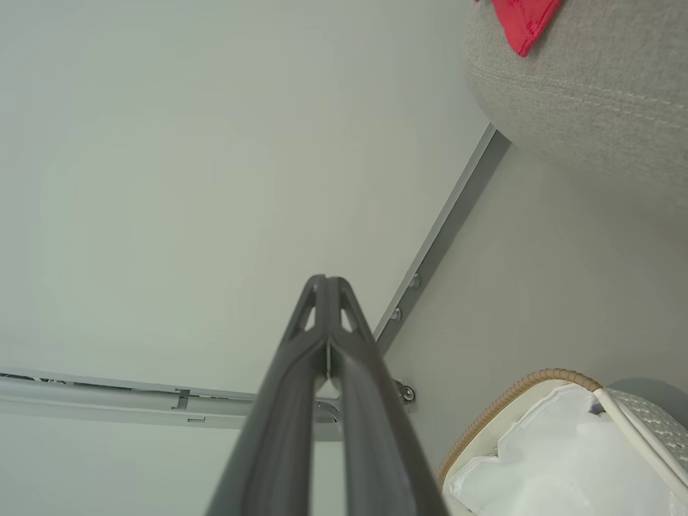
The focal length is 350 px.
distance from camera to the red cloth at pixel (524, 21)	9 in
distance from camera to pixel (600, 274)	20 in
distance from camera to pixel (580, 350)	20 in
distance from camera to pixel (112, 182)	22 in
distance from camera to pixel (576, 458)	17 in
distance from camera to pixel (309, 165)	25 in
